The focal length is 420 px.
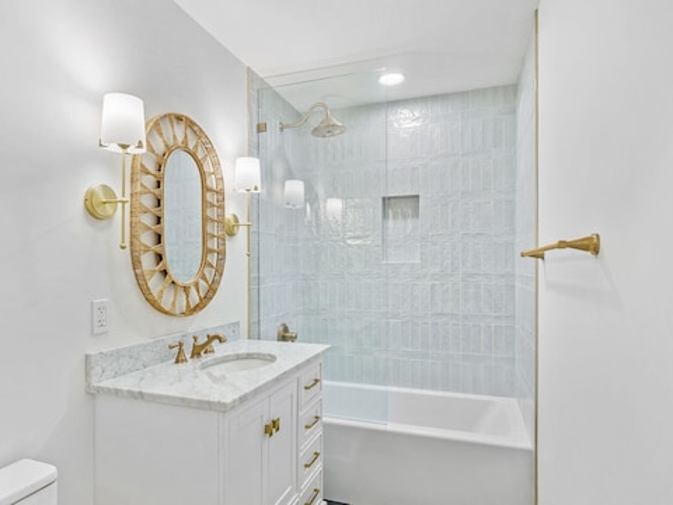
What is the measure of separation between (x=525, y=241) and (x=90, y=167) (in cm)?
233

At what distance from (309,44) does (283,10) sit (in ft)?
1.11

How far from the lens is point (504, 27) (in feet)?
7.53

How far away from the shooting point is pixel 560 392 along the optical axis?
153cm

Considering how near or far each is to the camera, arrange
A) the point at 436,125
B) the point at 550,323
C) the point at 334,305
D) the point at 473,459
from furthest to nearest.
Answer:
the point at 436,125, the point at 334,305, the point at 473,459, the point at 550,323

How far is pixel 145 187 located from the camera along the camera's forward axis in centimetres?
170

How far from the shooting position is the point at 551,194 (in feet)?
5.71

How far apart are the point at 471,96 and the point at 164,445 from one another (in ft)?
9.69

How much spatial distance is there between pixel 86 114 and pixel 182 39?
796 millimetres

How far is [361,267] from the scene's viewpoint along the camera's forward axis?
8.64 ft

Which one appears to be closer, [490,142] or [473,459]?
[473,459]

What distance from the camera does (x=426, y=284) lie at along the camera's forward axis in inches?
127

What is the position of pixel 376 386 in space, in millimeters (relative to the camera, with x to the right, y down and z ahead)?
(238, 811, 2574)

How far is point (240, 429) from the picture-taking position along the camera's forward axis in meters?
1.41

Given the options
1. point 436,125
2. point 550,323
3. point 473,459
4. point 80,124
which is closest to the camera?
point 80,124

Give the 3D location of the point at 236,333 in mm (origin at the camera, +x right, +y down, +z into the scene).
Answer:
(-568, 455, 2365)

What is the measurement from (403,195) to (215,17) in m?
1.79

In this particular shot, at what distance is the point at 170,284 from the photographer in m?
1.85

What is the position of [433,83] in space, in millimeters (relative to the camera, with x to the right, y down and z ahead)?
(677, -1180, 2992)

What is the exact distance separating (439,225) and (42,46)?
2.59 meters

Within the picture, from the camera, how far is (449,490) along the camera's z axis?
2280 millimetres

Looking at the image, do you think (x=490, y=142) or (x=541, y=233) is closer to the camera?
(x=541, y=233)

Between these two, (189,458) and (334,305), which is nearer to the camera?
(189,458)
